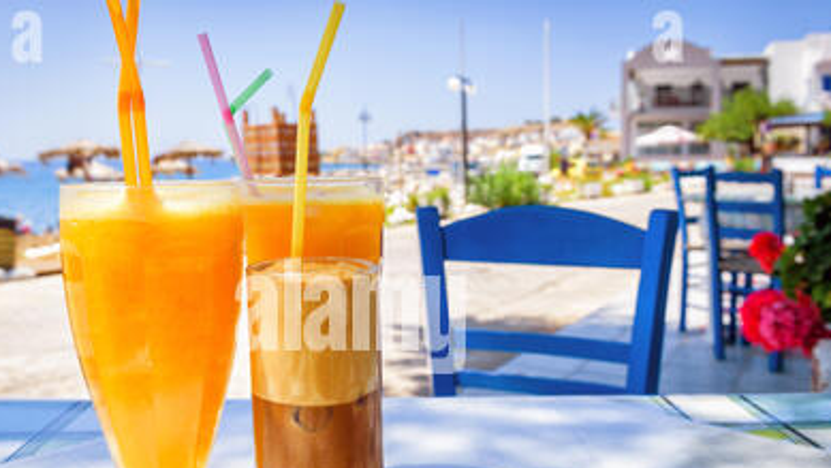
### What's the distance from my viewpoint to the tall glass of orange juice at pixel <159, 370>?
Approximately 22.6 in.

### Where along the depth axis is the pink straw at pixel <225, 107>, counting from the camera?
Estimated at 23.8 in.

### How far away from the viewer does point <148, 304> sit?
Close to 22.2 in.

